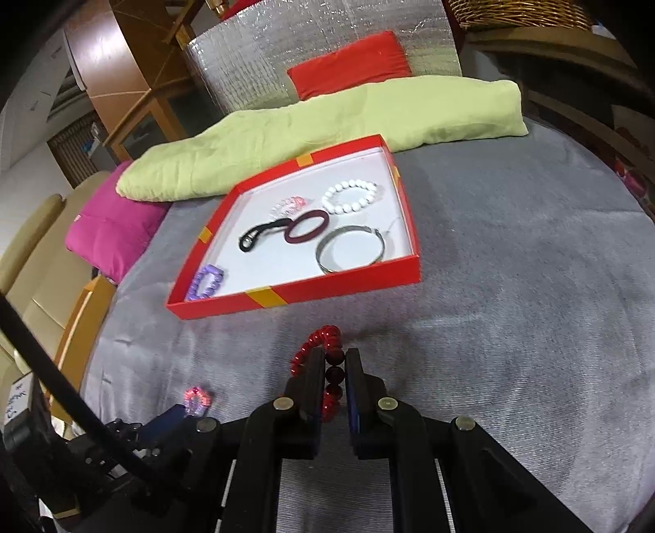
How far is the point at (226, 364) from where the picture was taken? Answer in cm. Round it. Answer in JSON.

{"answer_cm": 20}

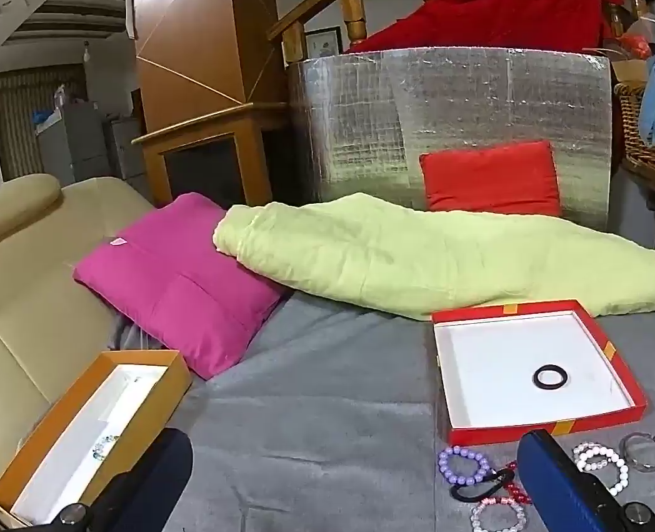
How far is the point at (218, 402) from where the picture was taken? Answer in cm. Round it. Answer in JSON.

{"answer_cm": 52}

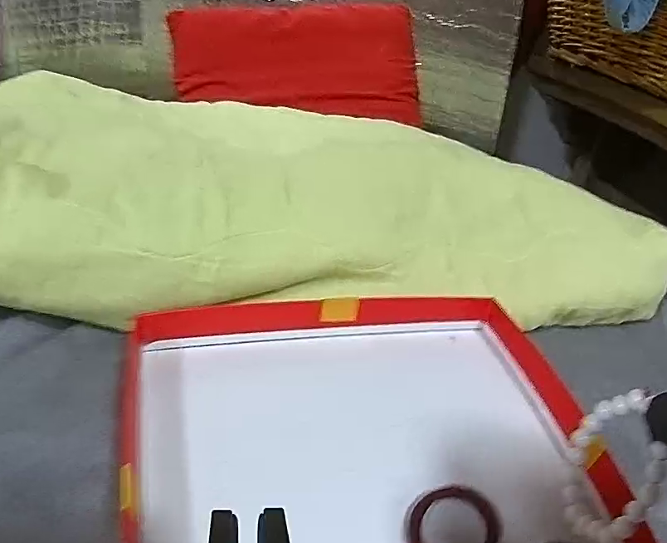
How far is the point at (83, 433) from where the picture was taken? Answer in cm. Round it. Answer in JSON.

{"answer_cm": 25}

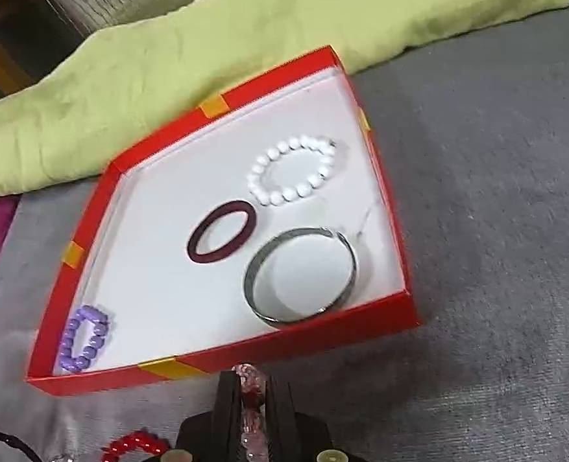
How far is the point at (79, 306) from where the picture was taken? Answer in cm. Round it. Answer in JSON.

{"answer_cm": 30}

